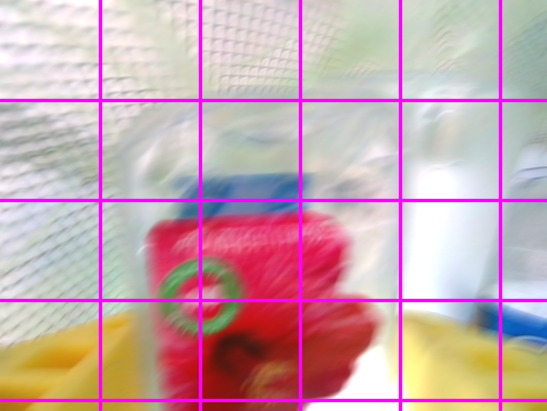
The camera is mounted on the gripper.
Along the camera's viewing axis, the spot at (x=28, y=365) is 65mm out.
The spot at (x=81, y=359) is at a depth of 70mm.
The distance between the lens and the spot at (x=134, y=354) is 77mm.
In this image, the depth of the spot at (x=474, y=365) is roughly 67mm.
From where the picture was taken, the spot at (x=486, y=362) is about 72mm away.
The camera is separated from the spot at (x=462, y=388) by 60mm.
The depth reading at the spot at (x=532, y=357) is 66mm.
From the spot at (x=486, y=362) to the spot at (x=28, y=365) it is 94mm.
